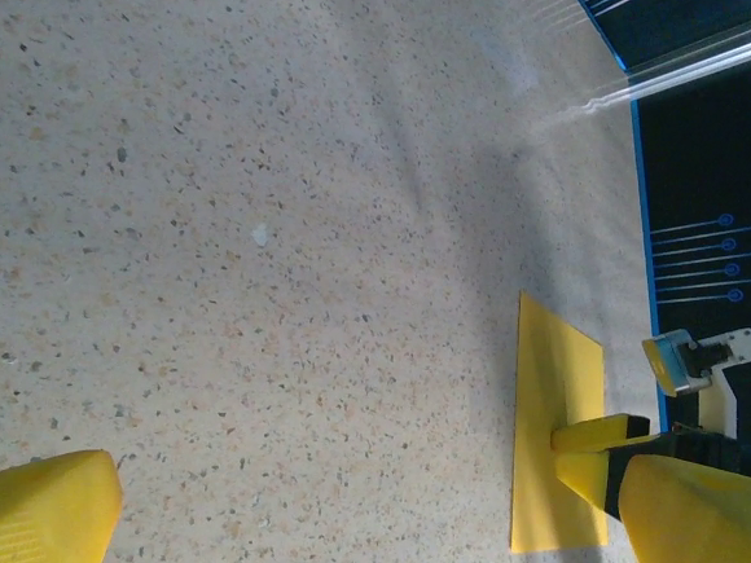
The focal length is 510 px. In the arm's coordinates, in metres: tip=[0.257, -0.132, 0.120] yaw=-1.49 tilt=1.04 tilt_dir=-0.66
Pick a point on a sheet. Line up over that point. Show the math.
Sheet: at (553, 375)
Where the gripper would land: (116, 445)
Offset right in the picture ~ 0.357 m
Offset up in the picture ~ 0.038 m
Picture right, in the arm's axes = (cos(yaw), sin(yaw)) = (cos(-1.49), sin(-1.49)) = (0.081, -0.997)
Picture up, in the arm's axes = (-sin(yaw), cos(yaw)) = (0.997, 0.081)
Move = offset right * picture right + offset up * picture up = 0.357 * (0.081, -0.997) + 0.038 * (0.997, 0.081) = (0.067, -0.353) m
New position = tip + move = (0.257, -0.132) + (0.067, -0.353) = (0.324, -0.485) m
Length of the move = sqrt(0.067**2 + (-0.353)**2) = 0.359 m
Lined up to begin with (within 0.02 m)? 0.359 >= 0.02, so no
